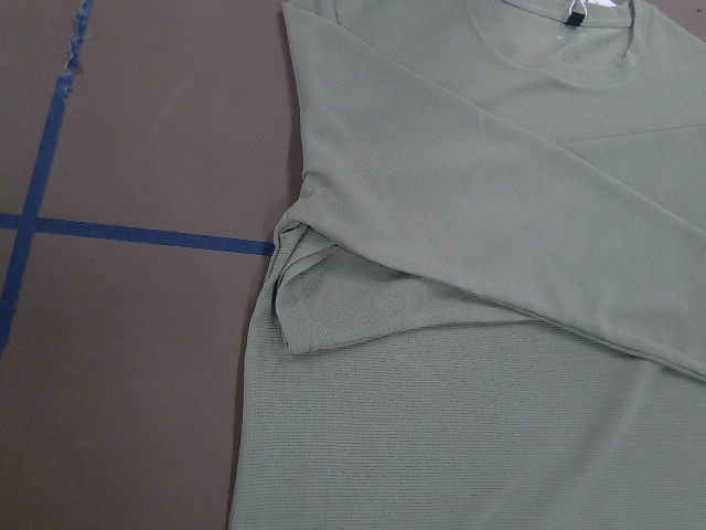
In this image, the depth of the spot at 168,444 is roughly 30.3 centimeters.
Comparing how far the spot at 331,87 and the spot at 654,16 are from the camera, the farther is the spot at 654,16.
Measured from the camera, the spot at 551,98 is 45.0 centimeters away.
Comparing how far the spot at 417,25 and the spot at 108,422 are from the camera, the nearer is the spot at 108,422.
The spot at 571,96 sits 45.7 centimeters from the camera.
